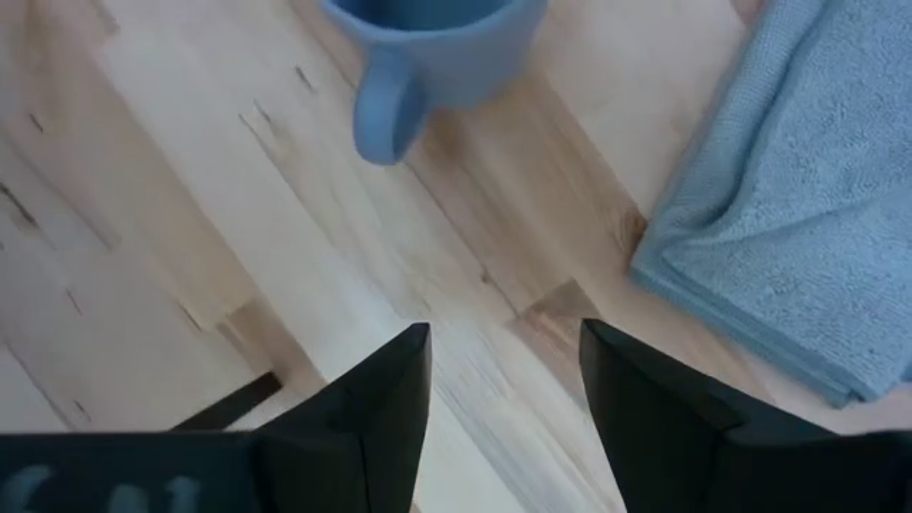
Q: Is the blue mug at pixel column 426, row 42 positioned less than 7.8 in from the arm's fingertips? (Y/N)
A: Y
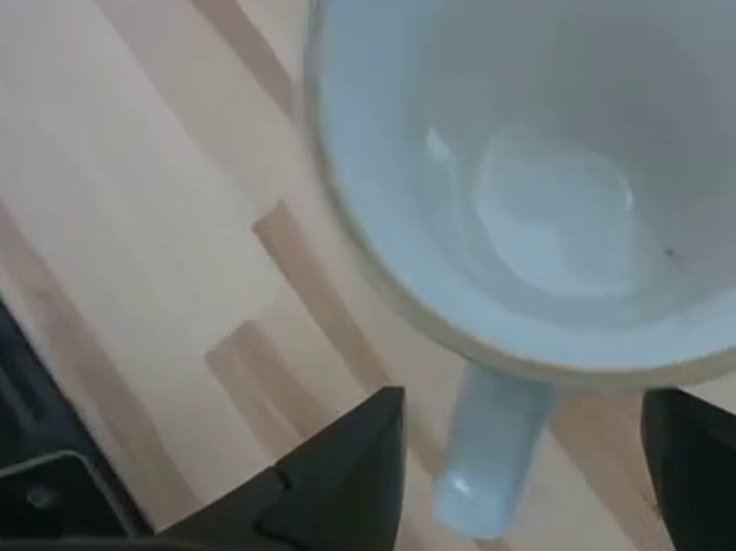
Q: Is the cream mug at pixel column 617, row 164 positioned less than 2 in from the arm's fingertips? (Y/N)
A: N
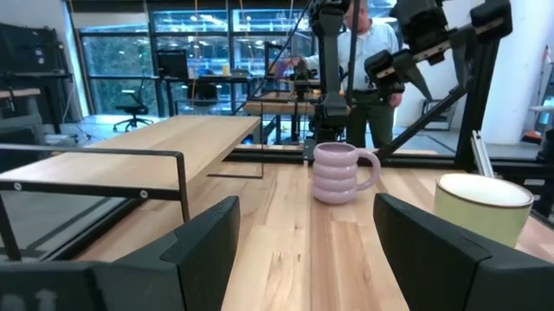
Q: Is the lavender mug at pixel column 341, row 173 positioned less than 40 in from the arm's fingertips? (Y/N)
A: Y
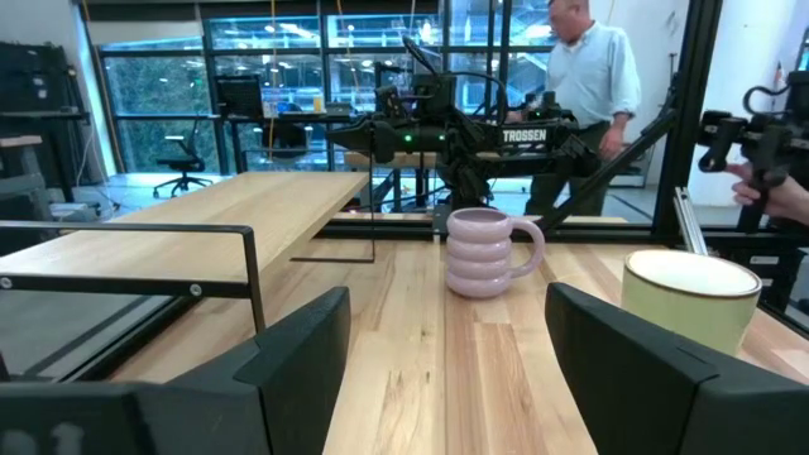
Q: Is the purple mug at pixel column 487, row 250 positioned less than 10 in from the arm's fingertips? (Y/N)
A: N
